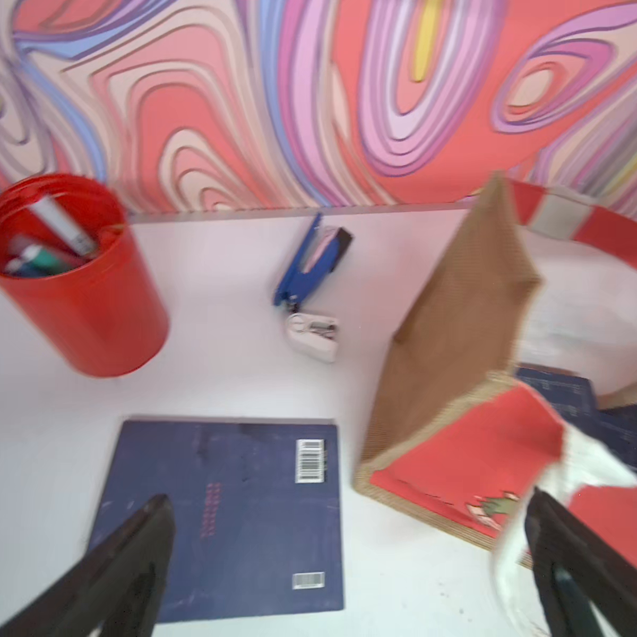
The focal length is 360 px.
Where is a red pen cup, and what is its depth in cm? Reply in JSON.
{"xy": [94, 308], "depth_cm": 28.6}
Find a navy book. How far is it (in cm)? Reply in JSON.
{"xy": [250, 479], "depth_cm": 33.8}
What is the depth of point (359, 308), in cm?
47.6
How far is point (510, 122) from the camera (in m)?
0.57
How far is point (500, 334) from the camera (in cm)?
20.5
